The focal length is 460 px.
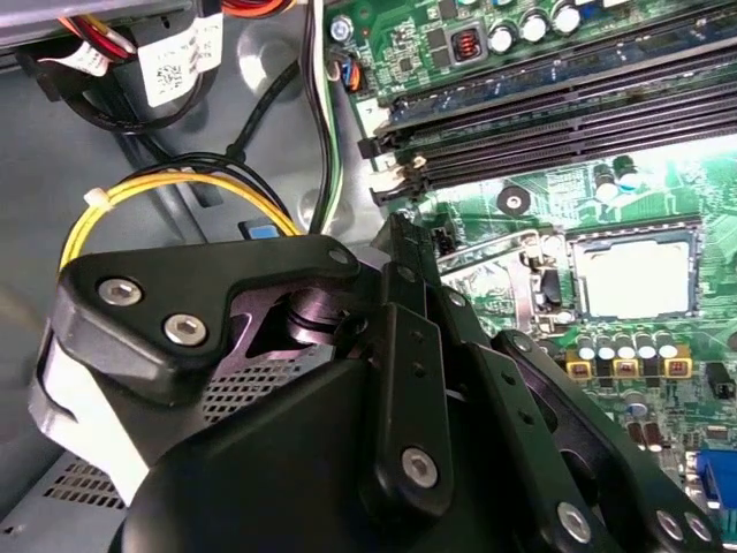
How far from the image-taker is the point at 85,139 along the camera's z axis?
18.7cm

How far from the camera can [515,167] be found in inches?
6.18

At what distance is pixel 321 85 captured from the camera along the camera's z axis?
0.524ft

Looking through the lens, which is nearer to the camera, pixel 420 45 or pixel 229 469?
pixel 229 469

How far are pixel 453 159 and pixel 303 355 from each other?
9.3 centimetres

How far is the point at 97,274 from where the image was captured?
0.07 m

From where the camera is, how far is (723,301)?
0.17m

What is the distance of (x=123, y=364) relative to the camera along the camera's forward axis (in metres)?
0.07

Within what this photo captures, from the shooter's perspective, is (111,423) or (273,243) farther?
(273,243)

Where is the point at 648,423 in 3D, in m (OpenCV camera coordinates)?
(0.133, 0.071, 0.213)

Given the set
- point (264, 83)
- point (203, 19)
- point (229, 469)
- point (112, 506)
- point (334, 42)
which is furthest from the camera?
point (264, 83)

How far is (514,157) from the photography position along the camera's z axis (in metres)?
0.15

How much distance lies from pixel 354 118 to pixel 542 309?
0.360ft

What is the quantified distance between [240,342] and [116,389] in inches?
1.27

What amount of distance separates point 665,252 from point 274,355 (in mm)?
138

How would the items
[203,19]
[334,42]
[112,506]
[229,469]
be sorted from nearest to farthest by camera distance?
[229,469] < [203,19] < [112,506] < [334,42]

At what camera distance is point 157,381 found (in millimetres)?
67

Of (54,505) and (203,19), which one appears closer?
(203,19)

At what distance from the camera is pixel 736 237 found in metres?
0.15

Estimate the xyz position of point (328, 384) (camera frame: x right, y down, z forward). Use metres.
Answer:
(-0.007, 0.019, 0.079)

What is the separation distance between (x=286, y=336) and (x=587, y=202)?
0.388 feet

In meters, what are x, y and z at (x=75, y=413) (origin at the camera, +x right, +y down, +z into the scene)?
(-0.047, 0.023, 0.073)

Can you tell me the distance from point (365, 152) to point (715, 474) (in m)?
0.21
